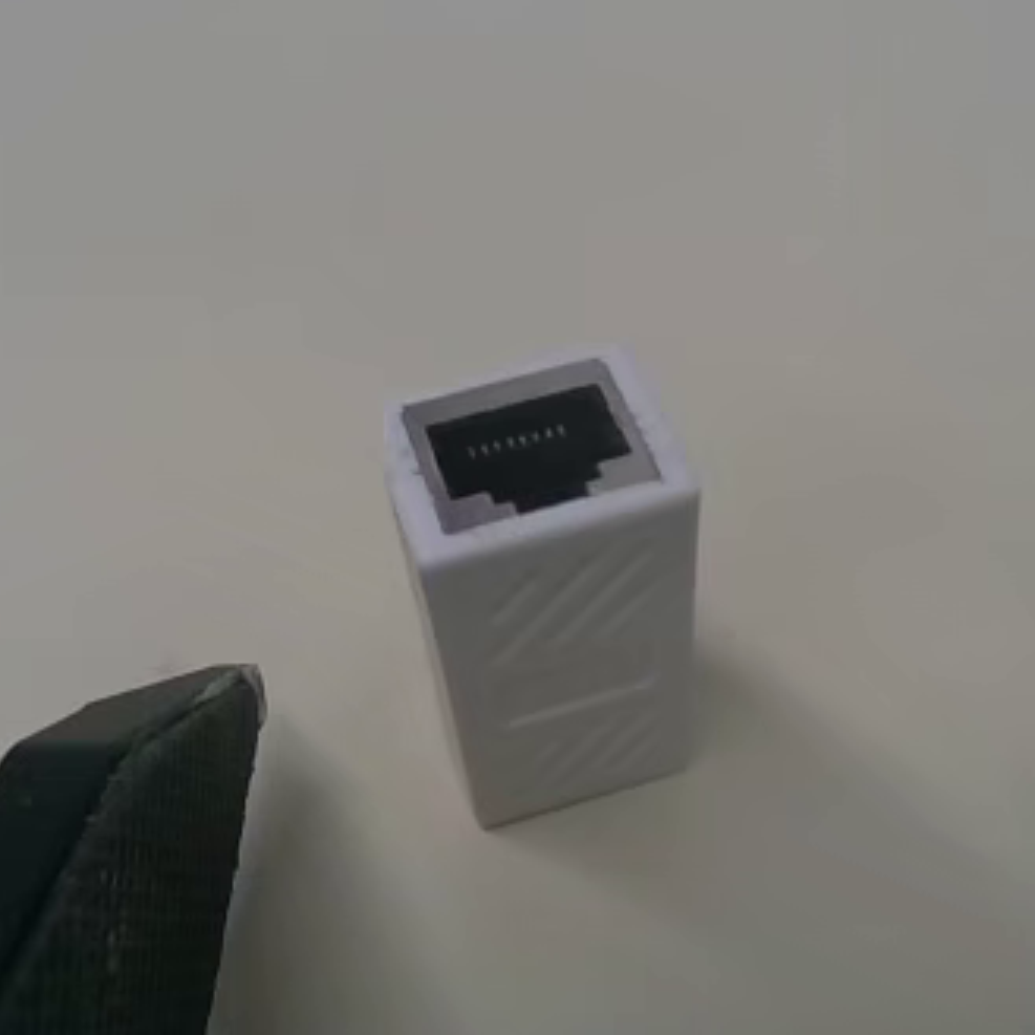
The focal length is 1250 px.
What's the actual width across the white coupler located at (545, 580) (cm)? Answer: 2.0 centimeters
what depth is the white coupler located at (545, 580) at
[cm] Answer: 8.8 centimeters
